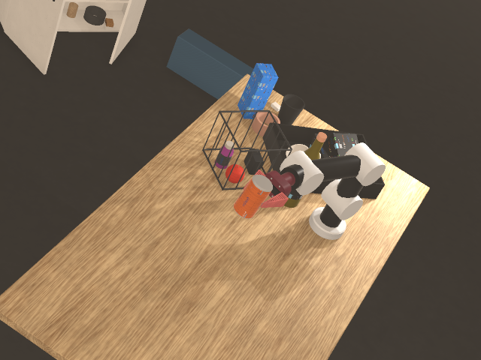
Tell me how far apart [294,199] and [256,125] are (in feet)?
1.230

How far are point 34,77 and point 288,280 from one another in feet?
7.389

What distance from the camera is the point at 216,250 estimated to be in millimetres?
2872

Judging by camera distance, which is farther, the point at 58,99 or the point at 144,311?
the point at 58,99

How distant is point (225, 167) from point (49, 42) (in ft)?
5.792

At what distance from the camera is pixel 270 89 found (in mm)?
3325

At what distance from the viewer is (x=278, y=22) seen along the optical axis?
5800mm

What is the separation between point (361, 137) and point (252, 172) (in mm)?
507

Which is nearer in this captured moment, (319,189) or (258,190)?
(258,190)

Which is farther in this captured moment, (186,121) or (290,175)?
(186,121)

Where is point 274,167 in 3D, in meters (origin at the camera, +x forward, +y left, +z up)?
(3.233, -0.118, 0.043)

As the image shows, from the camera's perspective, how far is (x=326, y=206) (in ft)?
10.037

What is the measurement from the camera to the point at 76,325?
2495 millimetres

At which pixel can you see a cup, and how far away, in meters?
[290, 109], 3.380 meters

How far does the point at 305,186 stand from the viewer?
9.243ft

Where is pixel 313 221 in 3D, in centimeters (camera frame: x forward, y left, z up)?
(308.2, -23.9, -13.8)

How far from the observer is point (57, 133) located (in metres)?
4.398

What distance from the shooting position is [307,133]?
133.05 inches
